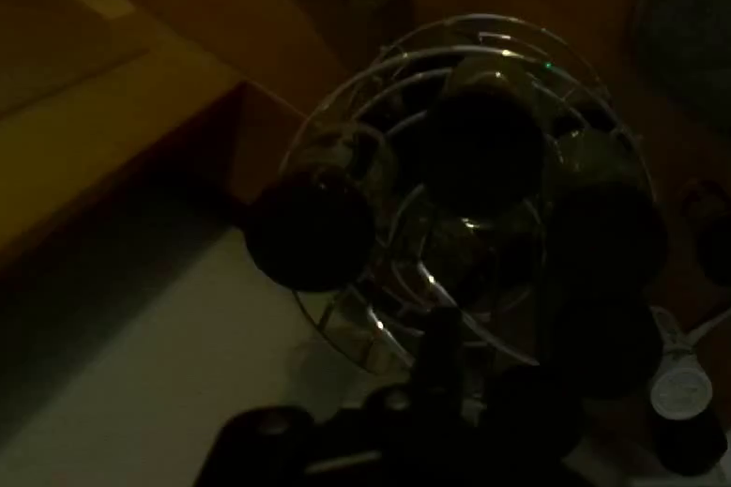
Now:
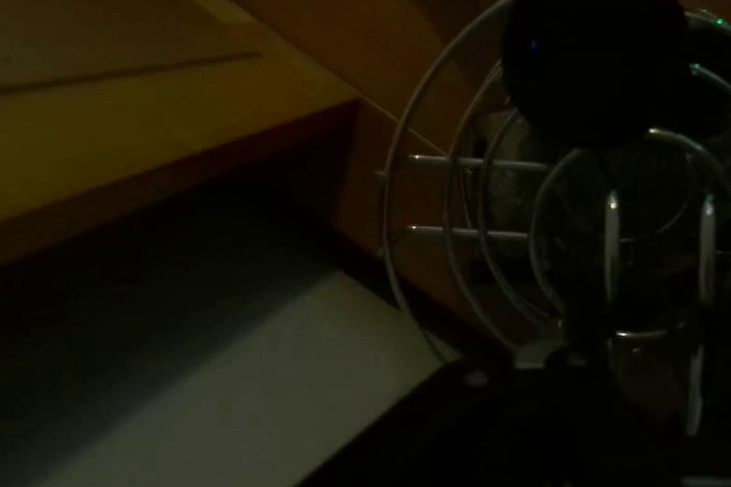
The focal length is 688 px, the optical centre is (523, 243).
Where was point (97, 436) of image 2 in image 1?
[47, 406]
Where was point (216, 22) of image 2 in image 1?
[101, 19]
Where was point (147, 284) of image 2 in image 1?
[64, 267]
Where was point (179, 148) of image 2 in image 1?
[95, 170]
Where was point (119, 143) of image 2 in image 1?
[45, 174]
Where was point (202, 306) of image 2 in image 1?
[116, 281]
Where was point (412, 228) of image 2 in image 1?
hidden
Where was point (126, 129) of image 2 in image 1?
[47, 158]
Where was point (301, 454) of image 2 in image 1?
[220, 402]
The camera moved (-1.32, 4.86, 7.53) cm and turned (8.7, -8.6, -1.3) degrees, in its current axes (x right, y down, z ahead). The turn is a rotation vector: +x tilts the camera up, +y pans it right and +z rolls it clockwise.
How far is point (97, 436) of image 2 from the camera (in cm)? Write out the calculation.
Same point in image 1: (47, 406)
Lens distortion: small
Corrected for the turn = (47, 406) rotated by (-8.7, 8.6, 1.3) degrees = (165, 492)
Disparity in x = 165 − 97 = 68 px
Pixels from centre = 165 − 523 = -358 px
Depth = (focal length × move right − pixels from centre × move ahead) / disparity = (688 × (-1.32) − (-358) × 7.53) / 68 = (-908.16 − (-2695.74)) / 68 = 1787.58 / 68 = 26.3 cm
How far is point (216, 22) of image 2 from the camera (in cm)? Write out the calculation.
Same point in image 1: (101, 19)
Lens distortion: small
Corrected for the turn = (101, 19) rotated by (-8.7, 8.6, 1.3) degrees = (247, 135)
Disparity in y = 135 − 22 = 113 px
Pixels from centre = 135 − 243 = -108 px
Depth = (focal length × move down − pixels from centre × move ahead) / disparity = (688 × 4.86 − (-108) × 7.53) / 113 = (3343.68 − (-813.24)) / 113 = 4156.92 / 113 = 36.8 cm
